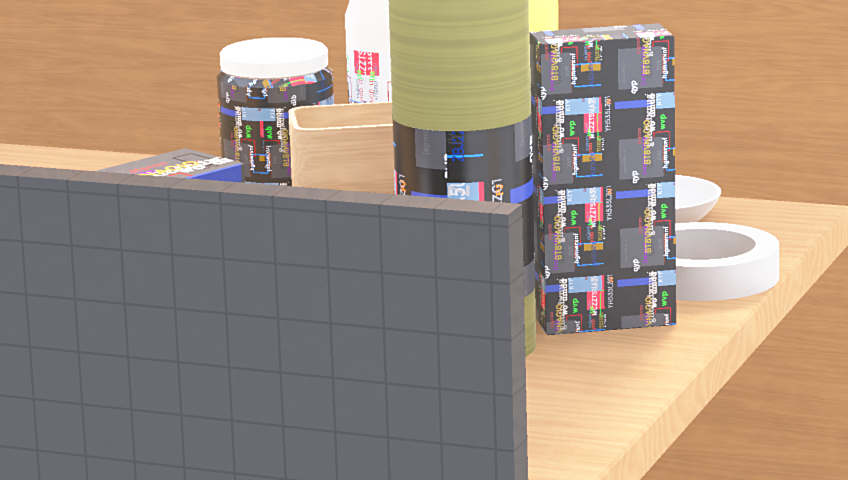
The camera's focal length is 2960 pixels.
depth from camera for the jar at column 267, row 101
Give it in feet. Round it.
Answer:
Approximately 7 ft.
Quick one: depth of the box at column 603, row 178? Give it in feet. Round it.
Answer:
Approximately 6 ft.
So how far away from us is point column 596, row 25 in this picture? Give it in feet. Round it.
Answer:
Approximately 8 ft.
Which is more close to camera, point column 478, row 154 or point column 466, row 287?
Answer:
Point column 466, row 287.
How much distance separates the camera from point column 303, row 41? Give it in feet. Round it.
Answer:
Approximately 8 ft.
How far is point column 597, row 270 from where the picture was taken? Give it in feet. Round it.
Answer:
Approximately 6 ft.
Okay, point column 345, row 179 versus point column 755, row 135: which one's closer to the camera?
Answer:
Point column 345, row 179.
